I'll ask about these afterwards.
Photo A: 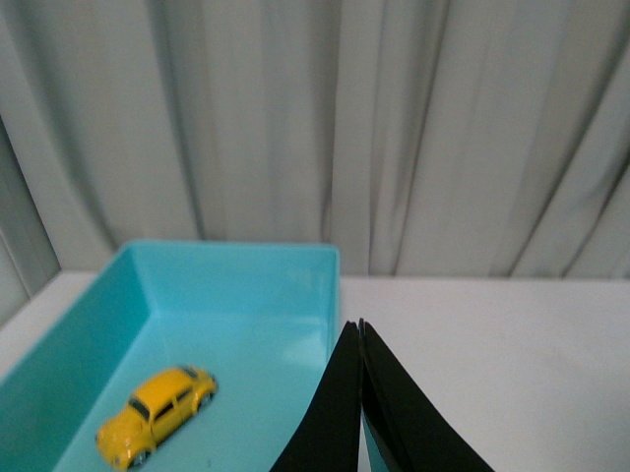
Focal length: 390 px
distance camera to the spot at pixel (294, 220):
0.494 m.
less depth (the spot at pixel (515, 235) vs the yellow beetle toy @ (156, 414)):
The yellow beetle toy @ (156, 414).
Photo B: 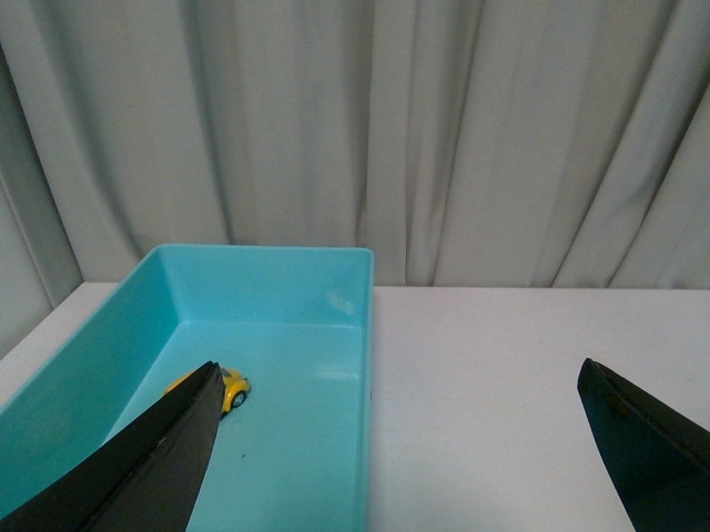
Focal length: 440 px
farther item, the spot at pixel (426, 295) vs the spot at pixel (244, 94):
The spot at pixel (426, 295).
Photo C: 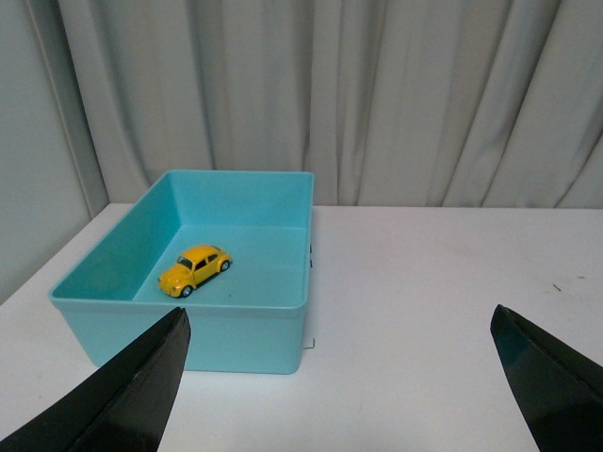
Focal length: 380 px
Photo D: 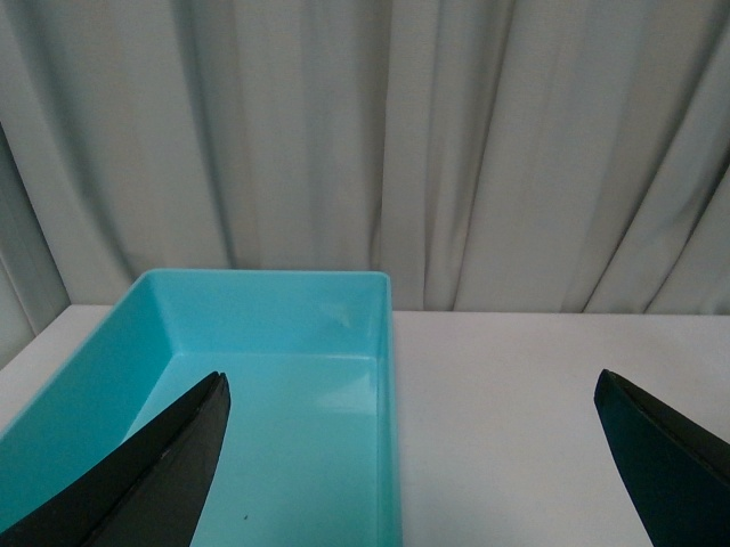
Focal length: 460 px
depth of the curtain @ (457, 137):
0.435 m.
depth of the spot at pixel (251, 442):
0.388 m.
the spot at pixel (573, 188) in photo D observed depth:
0.455 m.
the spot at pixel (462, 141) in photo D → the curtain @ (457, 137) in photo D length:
0.007 m.
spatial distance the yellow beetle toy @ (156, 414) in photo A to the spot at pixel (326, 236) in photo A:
0.285 m.
